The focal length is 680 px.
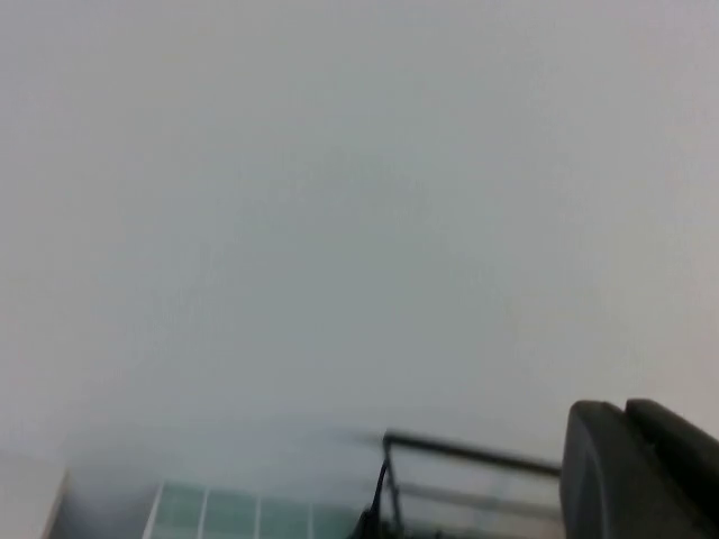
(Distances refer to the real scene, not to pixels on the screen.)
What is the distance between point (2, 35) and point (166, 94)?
0.105 m

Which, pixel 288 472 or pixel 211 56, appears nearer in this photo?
pixel 211 56

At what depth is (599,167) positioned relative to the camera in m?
0.488

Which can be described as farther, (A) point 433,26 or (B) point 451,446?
(B) point 451,446

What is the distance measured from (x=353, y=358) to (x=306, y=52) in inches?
9.56

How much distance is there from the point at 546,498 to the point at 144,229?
0.428 metres

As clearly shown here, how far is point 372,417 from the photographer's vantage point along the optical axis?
1.918ft

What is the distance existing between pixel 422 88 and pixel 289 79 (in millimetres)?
89

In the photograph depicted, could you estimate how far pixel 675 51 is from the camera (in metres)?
0.454

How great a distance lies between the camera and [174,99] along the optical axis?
0.458 metres

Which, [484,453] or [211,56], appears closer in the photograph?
[211,56]

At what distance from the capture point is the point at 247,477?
61.5cm

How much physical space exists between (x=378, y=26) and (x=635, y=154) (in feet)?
0.662

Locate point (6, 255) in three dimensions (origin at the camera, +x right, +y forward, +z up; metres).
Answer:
(-0.264, 0.512, 0.015)

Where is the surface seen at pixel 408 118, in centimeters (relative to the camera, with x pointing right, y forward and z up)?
(3.1, 46.6, 10.7)

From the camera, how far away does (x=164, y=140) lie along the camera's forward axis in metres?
0.471

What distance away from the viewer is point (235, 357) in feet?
1.824

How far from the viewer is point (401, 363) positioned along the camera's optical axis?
0.560 meters

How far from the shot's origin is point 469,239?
0.510m

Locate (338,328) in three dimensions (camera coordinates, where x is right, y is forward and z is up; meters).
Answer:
(-0.019, 0.544, -0.042)

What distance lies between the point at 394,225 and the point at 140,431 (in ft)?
0.948
